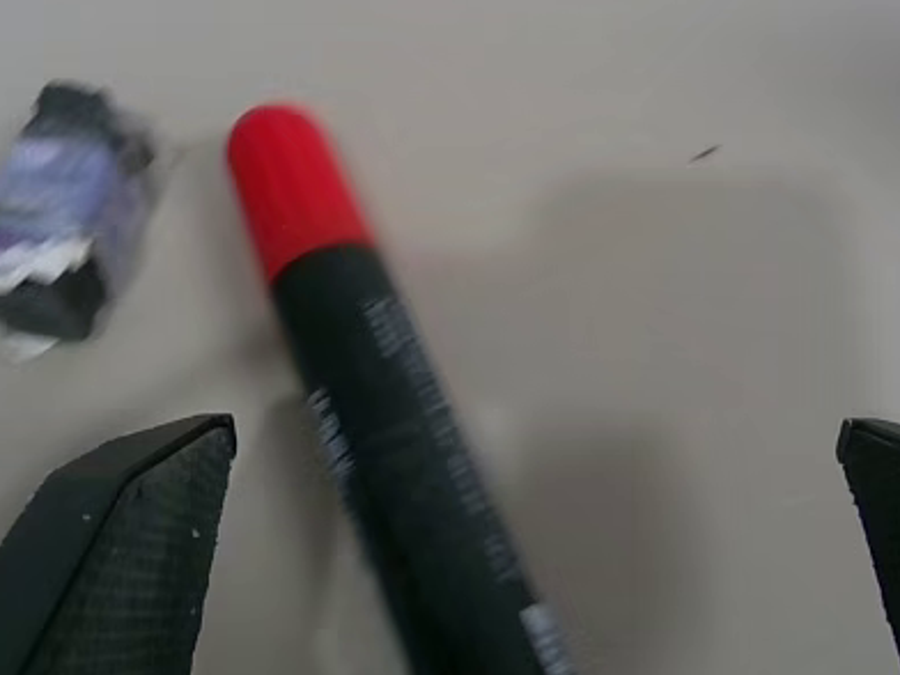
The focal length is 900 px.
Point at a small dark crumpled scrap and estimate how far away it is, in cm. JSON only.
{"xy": [60, 246], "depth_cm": 11.7}
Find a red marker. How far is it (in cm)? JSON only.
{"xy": [428, 510], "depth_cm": 10.4}
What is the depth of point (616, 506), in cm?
11.6
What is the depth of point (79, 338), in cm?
12.5
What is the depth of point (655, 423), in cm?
12.0
